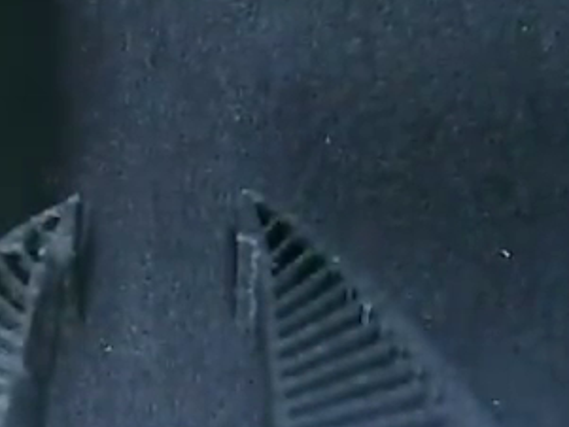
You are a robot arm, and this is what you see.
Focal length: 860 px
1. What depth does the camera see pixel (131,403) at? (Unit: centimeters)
21.0
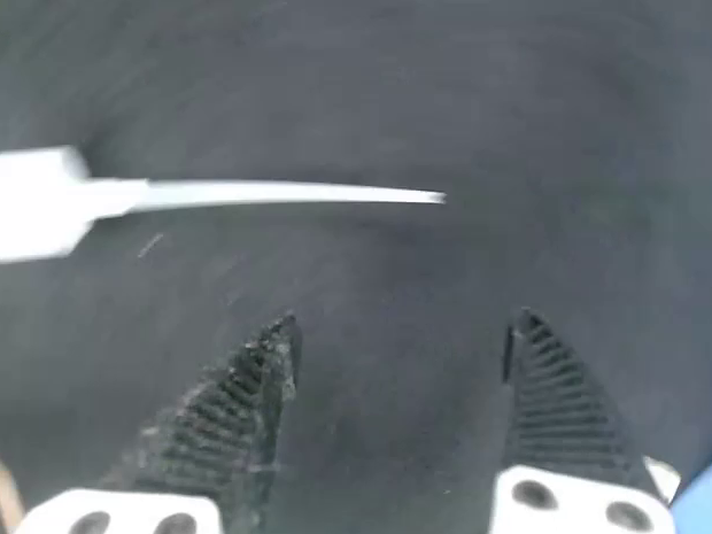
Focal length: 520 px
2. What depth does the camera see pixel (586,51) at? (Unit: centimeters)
17.3
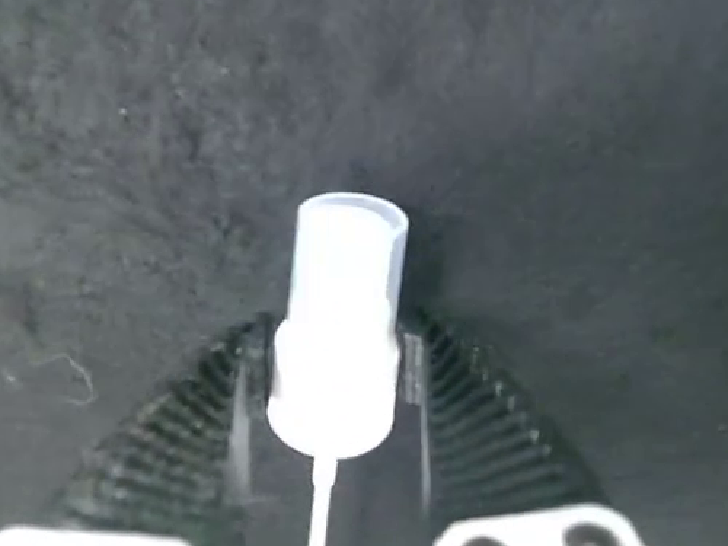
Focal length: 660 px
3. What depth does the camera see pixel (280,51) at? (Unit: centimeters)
10.1
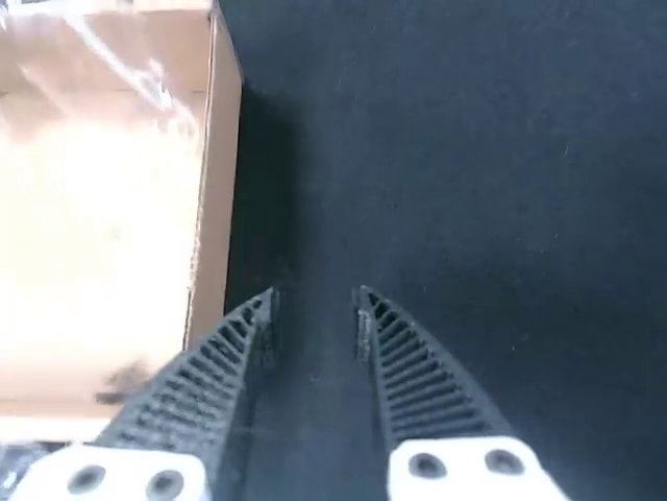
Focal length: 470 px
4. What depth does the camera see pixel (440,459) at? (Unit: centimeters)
7.8
